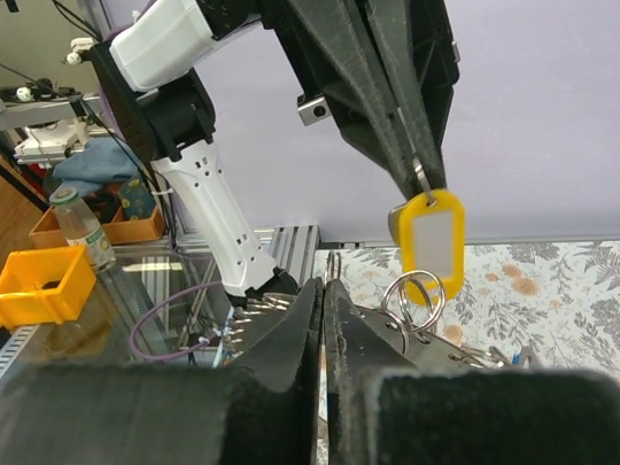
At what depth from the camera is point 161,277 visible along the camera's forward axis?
85.8cm

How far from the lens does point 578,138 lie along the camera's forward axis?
749mm

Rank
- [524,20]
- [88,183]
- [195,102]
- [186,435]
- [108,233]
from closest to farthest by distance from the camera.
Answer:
[186,435]
[195,102]
[524,20]
[108,233]
[88,183]

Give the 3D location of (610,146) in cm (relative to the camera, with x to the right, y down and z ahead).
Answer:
(51.9, -14.9, 74.9)

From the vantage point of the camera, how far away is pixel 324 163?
2.752 ft

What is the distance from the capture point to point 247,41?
717 mm

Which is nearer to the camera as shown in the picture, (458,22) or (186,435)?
(186,435)

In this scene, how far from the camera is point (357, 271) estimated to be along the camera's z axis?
80.4 cm

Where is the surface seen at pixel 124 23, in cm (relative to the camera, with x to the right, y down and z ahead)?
(-29.1, -32.8, 71.0)

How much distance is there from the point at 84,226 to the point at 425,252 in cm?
82.0

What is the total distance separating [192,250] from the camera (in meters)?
0.916

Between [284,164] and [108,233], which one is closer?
[284,164]

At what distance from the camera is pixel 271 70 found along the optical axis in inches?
29.15

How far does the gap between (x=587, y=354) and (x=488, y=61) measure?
1.510 feet

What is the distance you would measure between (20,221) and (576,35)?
7.782 ft

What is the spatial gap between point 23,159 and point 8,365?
861 millimetres

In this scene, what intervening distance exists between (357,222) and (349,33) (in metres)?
0.758

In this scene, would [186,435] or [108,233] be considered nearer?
[186,435]

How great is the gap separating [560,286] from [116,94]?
2.281 ft

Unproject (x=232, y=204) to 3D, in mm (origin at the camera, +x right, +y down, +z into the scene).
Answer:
(-95, -34, 556)

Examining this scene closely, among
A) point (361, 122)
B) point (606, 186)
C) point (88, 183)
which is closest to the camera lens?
point (361, 122)

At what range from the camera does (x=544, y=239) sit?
0.846 metres

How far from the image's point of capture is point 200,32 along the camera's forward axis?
338 mm
